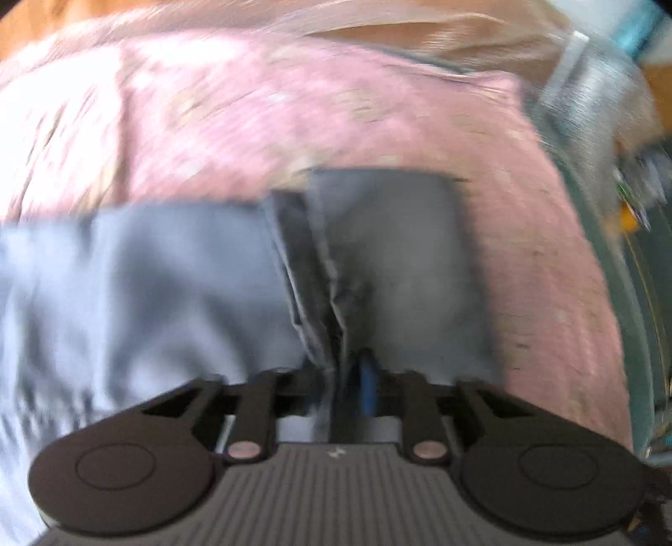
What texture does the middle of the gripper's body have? Parallel ridges
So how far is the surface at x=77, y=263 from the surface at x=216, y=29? approximately 297 mm
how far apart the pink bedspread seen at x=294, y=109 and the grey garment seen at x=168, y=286 approximately 211 mm
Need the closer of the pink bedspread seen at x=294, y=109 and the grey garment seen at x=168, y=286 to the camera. the grey garment
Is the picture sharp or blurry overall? Somewhat blurry
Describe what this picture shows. A black gripper is over a folded grey cloth lying on a pink patterned fabric, with clear plastic behind it.
